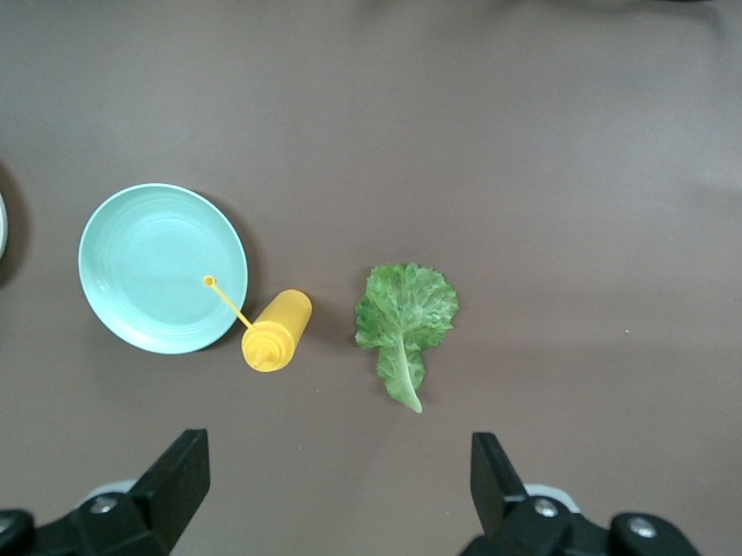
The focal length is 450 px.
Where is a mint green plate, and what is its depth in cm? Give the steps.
Location: (155, 238)
Opposite edges: (79, 268), (247, 268)
Apparent size = 247 − 79 = 168 px
Actual size ≈ 19.7 cm
Distance = focal length × actual size ÷ apparent size = 450 × 19.7 ÷ 168 = 52.8 cm
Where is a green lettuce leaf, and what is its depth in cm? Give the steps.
Location: (408, 306)
Opposite edges: (381, 378), (422, 268)
Apparent size = √((422 − 381)² + (378 − 268)²) = 117 px
Actual size ≈ 13.8 cm
Distance = focal length × actual size ÷ apparent size = 450 × 13.8 ÷ 117 = 53.1 cm
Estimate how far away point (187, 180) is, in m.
0.516
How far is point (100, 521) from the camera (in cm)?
10.0
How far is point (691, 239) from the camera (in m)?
0.507
